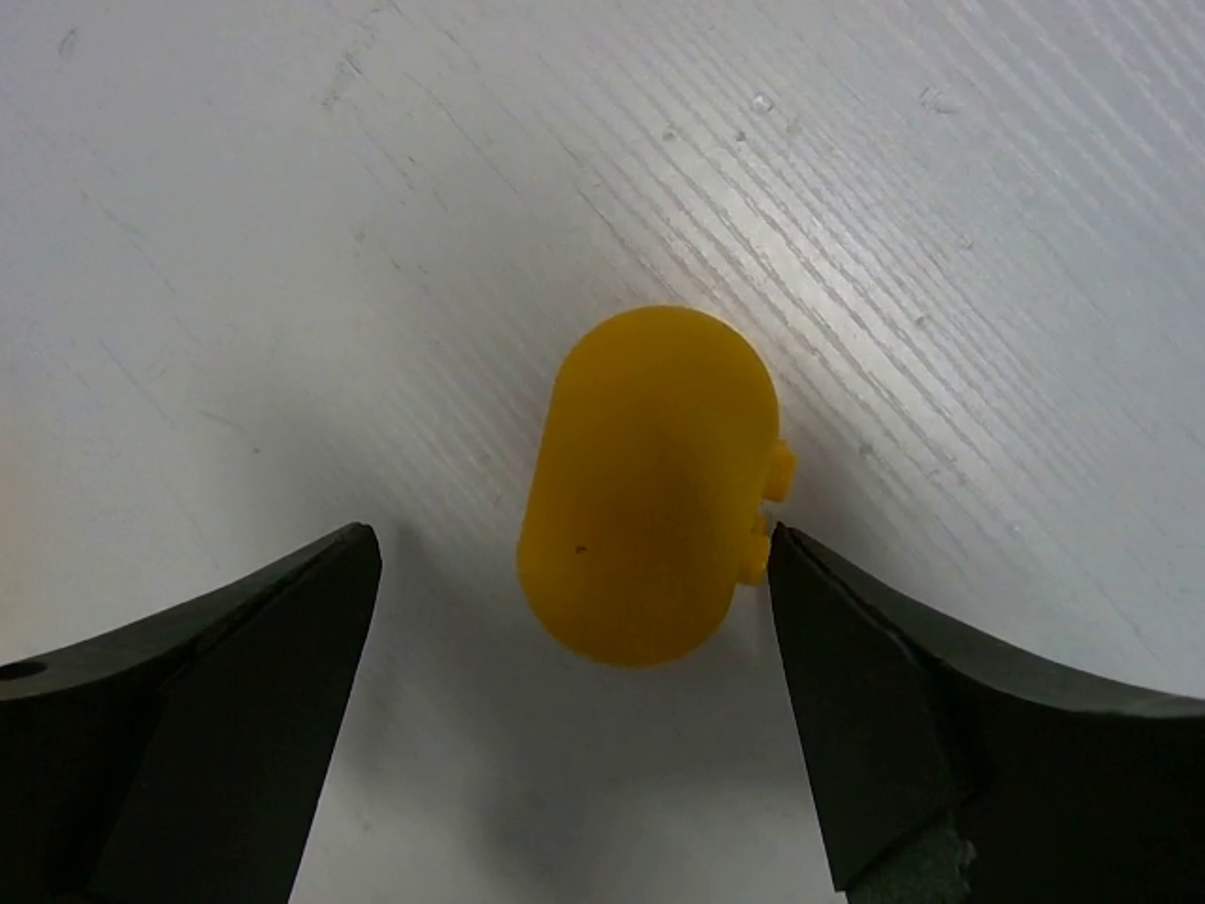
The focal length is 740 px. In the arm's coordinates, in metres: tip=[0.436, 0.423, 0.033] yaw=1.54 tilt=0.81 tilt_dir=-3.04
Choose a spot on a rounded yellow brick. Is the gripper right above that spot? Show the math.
Rounded yellow brick: pixel (663, 452)
Spot straight below the gripper: (571, 545)
Offset right in the image ≈ 0.020 m
Offset up in the image ≈ 0.021 m
Image right, in the arm's axes = (cos(yaw), sin(yaw)) = (cos(1.54), sin(1.54)) = (0.031, 1.000)
Image up, in the arm's axes = (-sin(yaw), cos(yaw)) = (-1.000, 0.031)
Move = offset right × image right + offset up × image up = 0.020 × (0.031, 1.000) + 0.021 × (-1.000, 0.031) = (-0.020, 0.021) m
Target = tip + move = (0.436, 0.423) + (-0.020, 0.021) = (0.416, 0.444) m
Length of the move = √((-0.020)² + 0.021²) = 0.029 m
Lined up (within 0.02 m)? 0.029 ≥ 0.02, so no
